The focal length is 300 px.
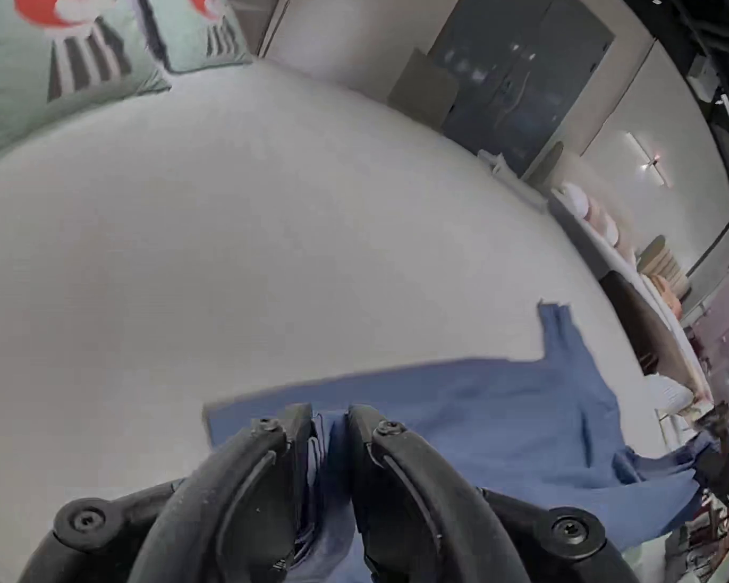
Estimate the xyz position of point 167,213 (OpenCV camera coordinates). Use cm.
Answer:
(-19.8, -7.8, 25.5)

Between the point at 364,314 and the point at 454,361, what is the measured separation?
0.11m

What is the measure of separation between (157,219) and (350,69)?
264.7cm

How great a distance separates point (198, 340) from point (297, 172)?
0.30m

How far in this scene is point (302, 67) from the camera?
2.12 m

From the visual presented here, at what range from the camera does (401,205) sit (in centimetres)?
48.5

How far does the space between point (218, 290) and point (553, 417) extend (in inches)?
15.22

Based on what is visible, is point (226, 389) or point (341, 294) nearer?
point (226, 389)

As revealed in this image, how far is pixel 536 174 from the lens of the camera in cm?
268.8

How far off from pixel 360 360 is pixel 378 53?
2.75 meters

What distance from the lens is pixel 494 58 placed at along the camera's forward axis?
78.88 inches

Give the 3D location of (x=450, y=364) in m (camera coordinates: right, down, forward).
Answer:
(0.088, 0.074, 0.295)

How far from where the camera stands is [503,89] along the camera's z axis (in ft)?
7.21

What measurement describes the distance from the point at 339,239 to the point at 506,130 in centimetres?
296.1

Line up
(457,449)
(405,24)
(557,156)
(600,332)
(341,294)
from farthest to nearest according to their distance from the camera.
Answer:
(557,156)
(405,24)
(600,332)
(341,294)
(457,449)

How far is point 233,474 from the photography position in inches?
2.34

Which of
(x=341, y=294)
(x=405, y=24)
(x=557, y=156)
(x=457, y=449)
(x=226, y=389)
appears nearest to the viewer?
(x=226, y=389)

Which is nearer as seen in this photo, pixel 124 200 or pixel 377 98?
pixel 124 200

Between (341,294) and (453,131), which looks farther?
(453,131)

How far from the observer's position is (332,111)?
2.347ft

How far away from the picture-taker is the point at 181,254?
0.24 meters

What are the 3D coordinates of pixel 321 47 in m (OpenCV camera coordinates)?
(-0.316, -2.080, 1.999)

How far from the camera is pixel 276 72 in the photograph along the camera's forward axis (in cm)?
83.6
